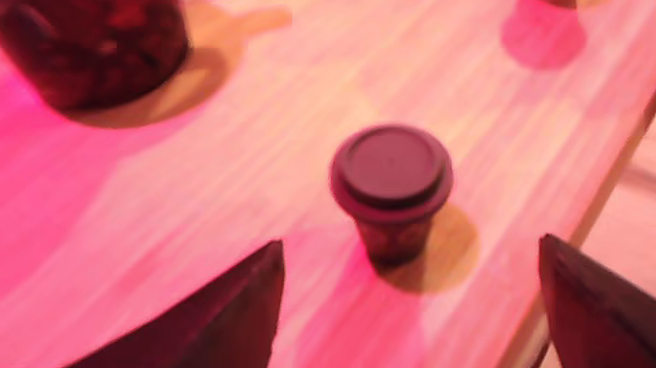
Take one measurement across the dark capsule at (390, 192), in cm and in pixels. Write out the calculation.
Real size: about 3.3 cm
Opposite edges: (351, 216), (449, 158)
Size in pixels = sqrt((449 - 351)^2 + (216 - 158)^2) = 114 px
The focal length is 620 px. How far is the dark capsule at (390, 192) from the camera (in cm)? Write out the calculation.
Depth = focal length * real size / size in pixels = 620 * 3.3 / 114 = 17.9 cm
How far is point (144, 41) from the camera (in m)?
0.241
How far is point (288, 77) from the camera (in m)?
0.262
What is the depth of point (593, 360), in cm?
9.8
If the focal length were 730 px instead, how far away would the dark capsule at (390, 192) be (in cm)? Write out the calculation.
Depth = focal length * real size / size in pixels = 730 * 3.3 / 114 = 21.1 cm
